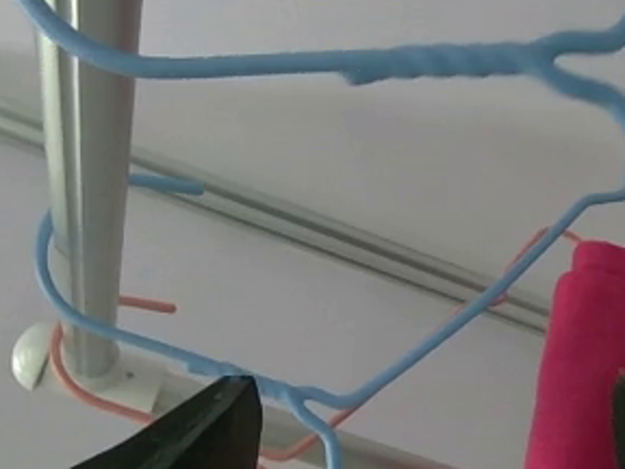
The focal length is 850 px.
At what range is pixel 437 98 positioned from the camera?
0.684m

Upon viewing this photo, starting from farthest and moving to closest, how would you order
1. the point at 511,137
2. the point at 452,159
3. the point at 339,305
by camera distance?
the point at 339,305
the point at 452,159
the point at 511,137

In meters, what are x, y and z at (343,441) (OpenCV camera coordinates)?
(0.016, 0.100, 0.406)

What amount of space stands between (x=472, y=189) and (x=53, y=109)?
61.0cm

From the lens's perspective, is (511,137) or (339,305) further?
(339,305)

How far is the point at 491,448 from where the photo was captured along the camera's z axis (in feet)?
2.710

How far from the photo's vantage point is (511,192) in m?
0.756

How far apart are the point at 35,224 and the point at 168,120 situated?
15.7 cm

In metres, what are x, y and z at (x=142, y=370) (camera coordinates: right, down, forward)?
(-0.075, 0.061, 0.387)

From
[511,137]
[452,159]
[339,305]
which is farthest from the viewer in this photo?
[339,305]

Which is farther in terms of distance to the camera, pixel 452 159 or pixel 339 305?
pixel 339 305

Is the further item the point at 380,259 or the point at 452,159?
the point at 380,259

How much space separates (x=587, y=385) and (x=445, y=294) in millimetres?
493

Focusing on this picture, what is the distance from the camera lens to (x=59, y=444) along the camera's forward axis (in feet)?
2.430

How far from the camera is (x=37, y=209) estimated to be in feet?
2.728

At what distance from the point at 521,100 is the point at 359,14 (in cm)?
14.3

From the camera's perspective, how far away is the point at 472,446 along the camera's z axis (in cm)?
82.2

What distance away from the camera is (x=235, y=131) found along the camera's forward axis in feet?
2.620

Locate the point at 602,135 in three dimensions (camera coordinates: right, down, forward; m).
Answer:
(0.232, -0.079, 0.660)

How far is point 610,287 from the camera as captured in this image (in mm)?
424

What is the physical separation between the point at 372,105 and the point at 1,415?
15.99 inches

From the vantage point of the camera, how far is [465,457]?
0.817 m

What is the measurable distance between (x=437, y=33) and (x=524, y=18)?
67 millimetres
